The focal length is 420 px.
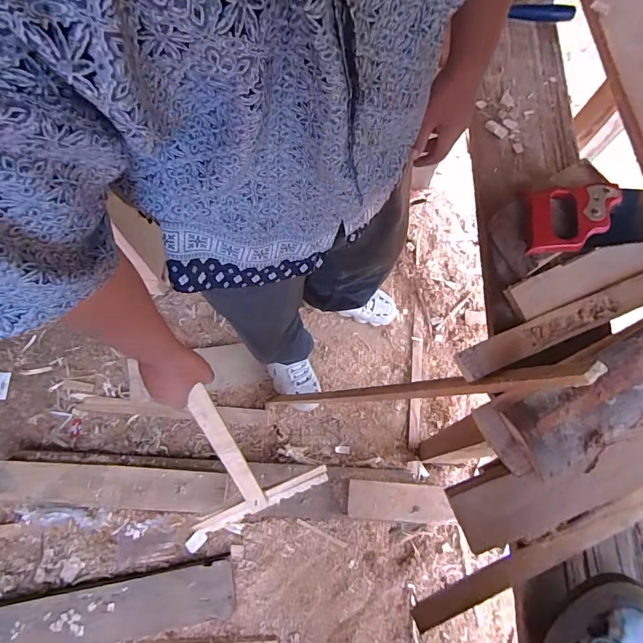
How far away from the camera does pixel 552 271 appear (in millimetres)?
567

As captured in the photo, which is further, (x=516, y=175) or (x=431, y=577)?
(x=431, y=577)

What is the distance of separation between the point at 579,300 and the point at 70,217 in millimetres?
577

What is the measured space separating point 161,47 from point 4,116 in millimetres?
78

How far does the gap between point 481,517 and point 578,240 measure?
1.149 feet

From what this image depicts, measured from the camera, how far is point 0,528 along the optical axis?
1.09 m

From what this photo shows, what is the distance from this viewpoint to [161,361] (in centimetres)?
52.3

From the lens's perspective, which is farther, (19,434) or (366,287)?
(19,434)

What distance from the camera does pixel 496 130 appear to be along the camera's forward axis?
66.0 centimetres

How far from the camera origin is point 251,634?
1.04m

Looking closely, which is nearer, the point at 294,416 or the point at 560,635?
the point at 560,635

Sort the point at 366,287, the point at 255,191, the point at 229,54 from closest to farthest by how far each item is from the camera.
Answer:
1. the point at 229,54
2. the point at 255,191
3. the point at 366,287

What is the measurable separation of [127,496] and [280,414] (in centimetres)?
42.5

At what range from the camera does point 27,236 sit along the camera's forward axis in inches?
10.11

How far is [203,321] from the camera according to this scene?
4.104ft

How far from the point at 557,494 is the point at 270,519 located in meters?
0.81

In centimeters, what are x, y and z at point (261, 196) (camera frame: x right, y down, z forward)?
(-5.8, -11.9, 40.0)

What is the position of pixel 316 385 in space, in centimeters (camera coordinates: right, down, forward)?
(-1.5, 17.8, 118.2)

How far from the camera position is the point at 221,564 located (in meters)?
1.05

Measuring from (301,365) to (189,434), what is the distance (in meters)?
0.36

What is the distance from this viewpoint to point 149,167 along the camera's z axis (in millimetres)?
373

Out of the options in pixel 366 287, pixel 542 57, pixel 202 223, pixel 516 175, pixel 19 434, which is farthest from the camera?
pixel 19 434

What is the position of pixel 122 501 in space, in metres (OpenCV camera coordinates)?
(-0.481, 0.434, 1.013)
